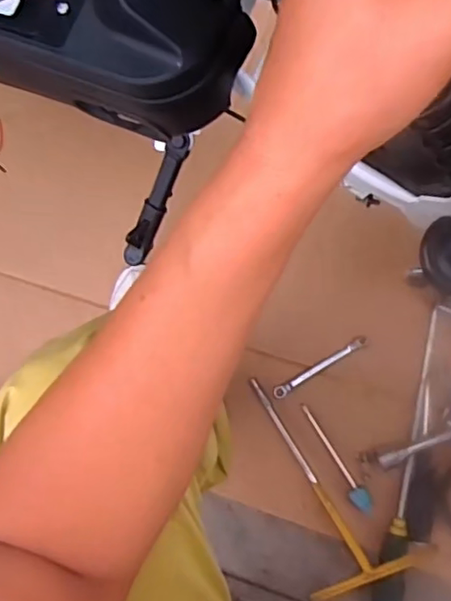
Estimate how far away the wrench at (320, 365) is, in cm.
78.6
